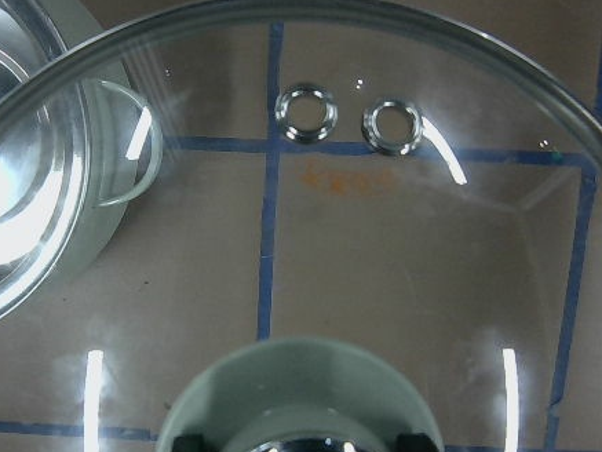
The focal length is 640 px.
Could you check if pixel 215,174 is closer to the camera than 200 millimetres? Reply YES or NO. -> NO
What's the distance from my viewpoint to pixel 580,423? Answer in mm. Roughly is fine. Write numbers in words. -> Five hundred six millimetres
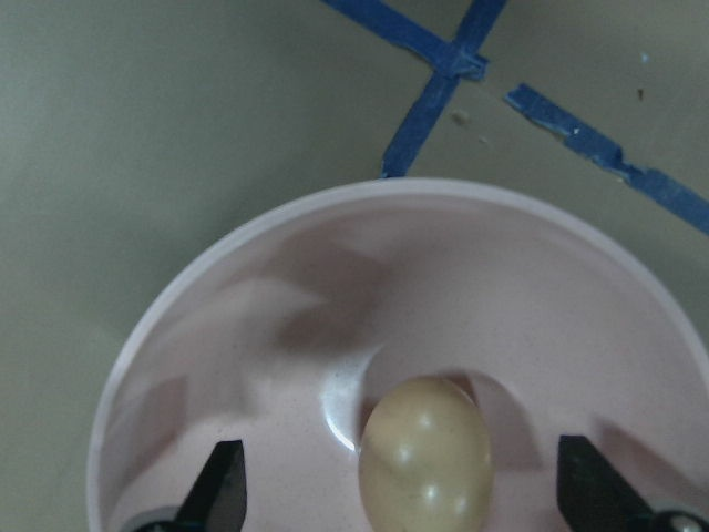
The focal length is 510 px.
Could you check if pixel 51,375 is closer to the camera than 300 millimetres? Reply YES or NO. -> YES
What's the distance from my viewpoint to pixel 460,144? Answer in mm. Roughly is fine. Write numbers in words. -> One hundred seventy-four millimetres
